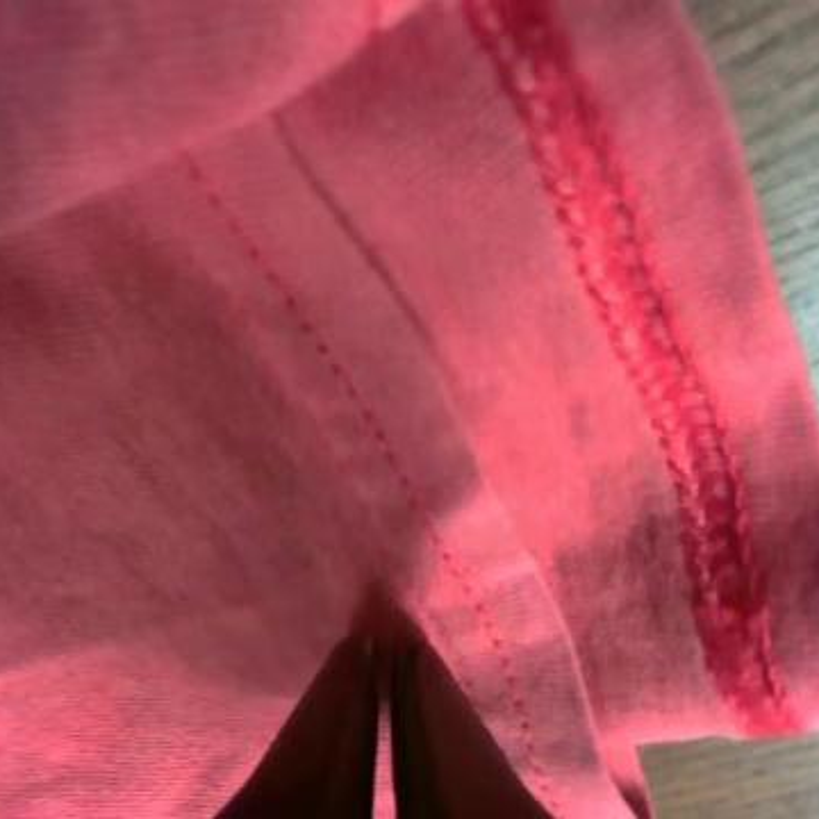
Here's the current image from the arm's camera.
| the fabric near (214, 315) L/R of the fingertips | Left |
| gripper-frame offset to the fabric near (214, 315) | Left by 0.018 m, up by 0.047 m, forward by 0.005 m |
